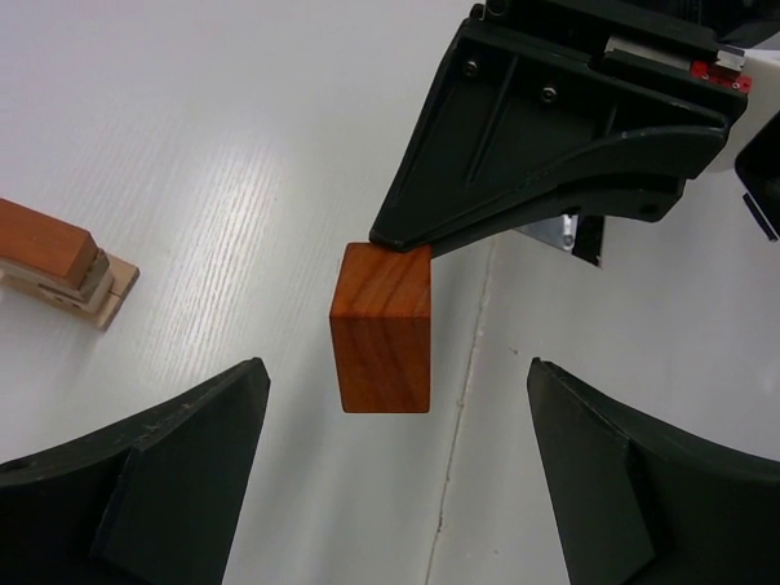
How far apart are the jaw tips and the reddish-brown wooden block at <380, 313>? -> 19 millimeters
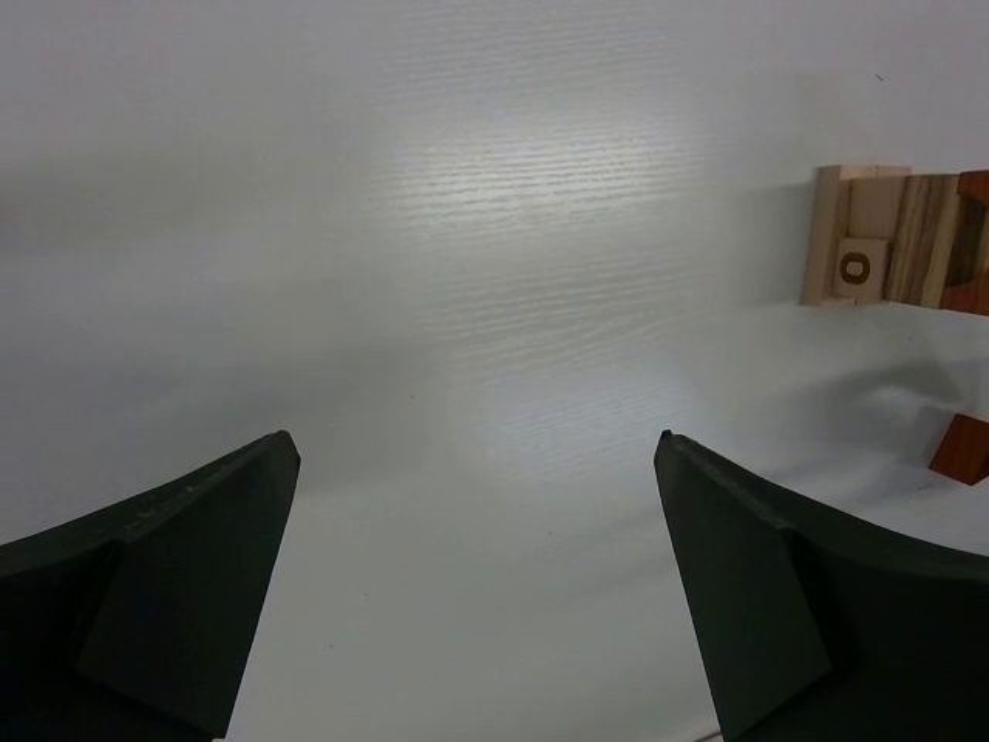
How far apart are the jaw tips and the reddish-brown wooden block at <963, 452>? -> 394 millimeters
